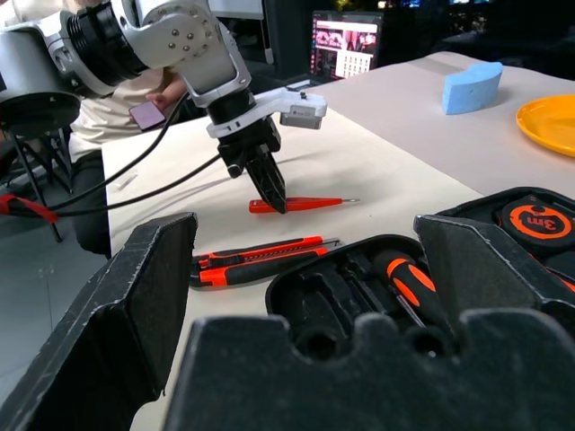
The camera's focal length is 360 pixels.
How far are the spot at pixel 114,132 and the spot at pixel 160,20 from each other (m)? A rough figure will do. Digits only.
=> 0.97
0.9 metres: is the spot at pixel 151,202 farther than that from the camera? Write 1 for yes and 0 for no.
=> 0
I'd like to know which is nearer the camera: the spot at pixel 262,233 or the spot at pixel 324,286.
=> spot at pixel 324,286
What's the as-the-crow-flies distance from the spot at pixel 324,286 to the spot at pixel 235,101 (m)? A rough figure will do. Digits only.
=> 0.18
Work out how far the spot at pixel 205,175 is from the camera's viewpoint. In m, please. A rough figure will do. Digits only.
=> 0.48
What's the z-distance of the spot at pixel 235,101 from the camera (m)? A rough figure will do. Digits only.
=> 0.33
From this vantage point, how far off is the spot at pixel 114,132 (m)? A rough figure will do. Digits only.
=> 1.12
